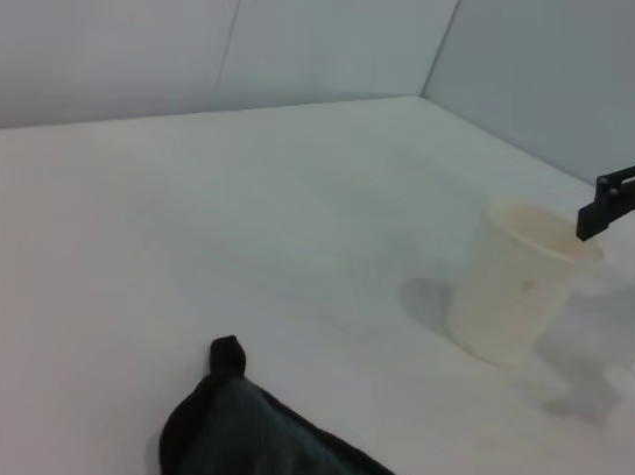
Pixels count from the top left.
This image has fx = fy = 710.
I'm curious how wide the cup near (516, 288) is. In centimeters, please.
5.7
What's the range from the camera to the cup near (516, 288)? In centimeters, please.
38.1
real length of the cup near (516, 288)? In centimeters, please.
9.8
